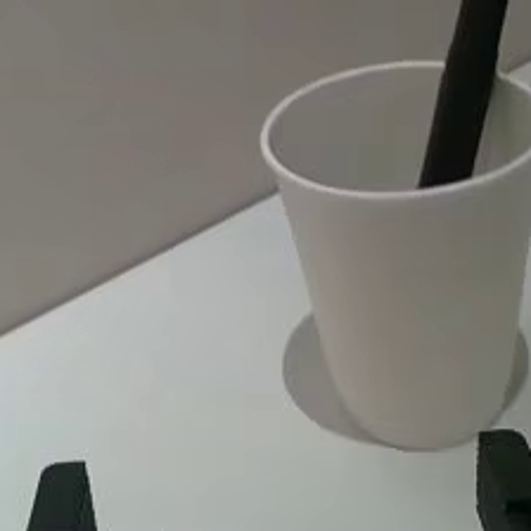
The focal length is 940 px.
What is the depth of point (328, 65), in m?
0.474
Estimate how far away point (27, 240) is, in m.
0.405
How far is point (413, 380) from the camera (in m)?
0.299
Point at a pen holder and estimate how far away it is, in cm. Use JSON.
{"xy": [416, 271], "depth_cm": 26.9}
